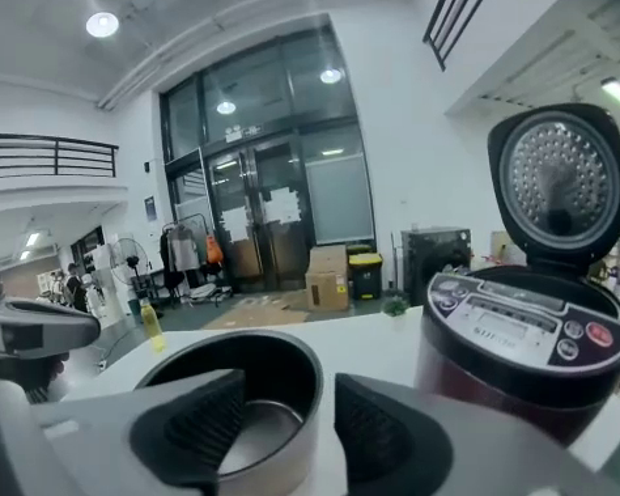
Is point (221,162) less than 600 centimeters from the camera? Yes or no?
Yes.

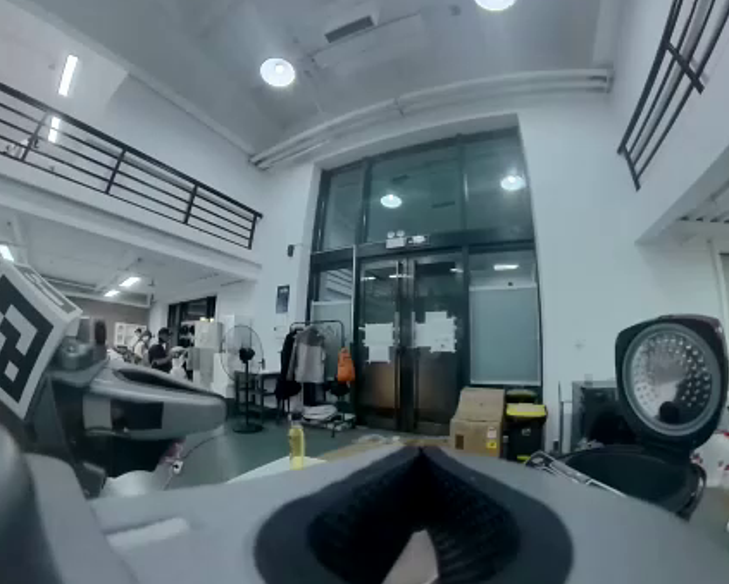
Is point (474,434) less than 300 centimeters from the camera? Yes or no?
Yes.

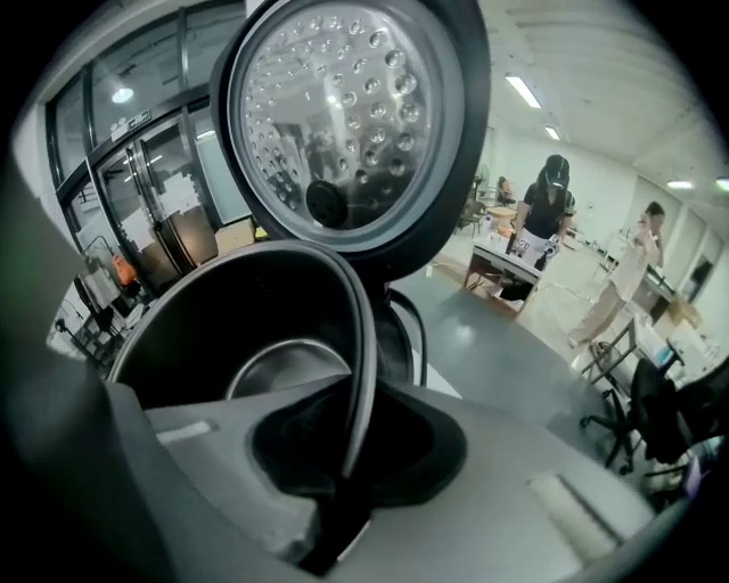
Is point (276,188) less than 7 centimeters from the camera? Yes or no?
No.

